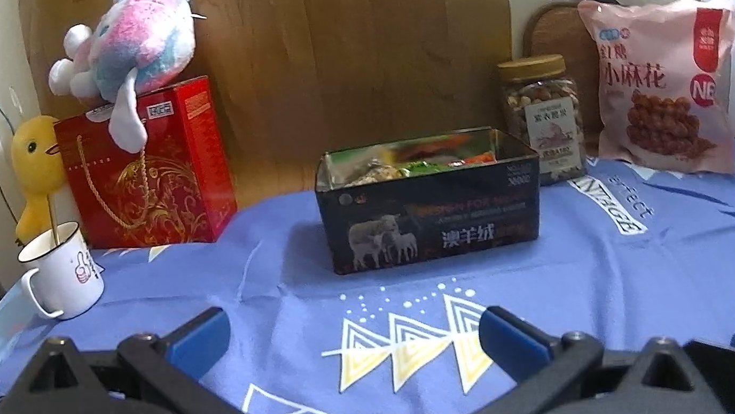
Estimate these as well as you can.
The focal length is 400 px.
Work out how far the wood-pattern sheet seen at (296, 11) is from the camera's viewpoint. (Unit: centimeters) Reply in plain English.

The estimated depth of the wood-pattern sheet seen at (296, 11) from the camera is 46.5 cm.

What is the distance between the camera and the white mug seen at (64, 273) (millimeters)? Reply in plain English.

Relative to the camera, the white mug seen at (64, 273) sits at a depth of 341 mm.

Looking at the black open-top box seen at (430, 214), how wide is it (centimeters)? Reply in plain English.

To fit around the black open-top box seen at (430, 214), the fingers should spread 20.0 cm.

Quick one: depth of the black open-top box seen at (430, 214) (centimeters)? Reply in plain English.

From the lens, the black open-top box seen at (430, 214) is about 34.5 cm away.

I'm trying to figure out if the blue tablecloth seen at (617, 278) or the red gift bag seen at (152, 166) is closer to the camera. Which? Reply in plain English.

Of the blue tablecloth seen at (617, 278) and the red gift bag seen at (152, 166), the camera is closer to the blue tablecloth.

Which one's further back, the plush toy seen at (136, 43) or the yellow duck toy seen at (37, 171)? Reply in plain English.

Of the two, the plush toy seen at (136, 43) and the yellow duck toy seen at (37, 171), the farther is the yellow duck toy.

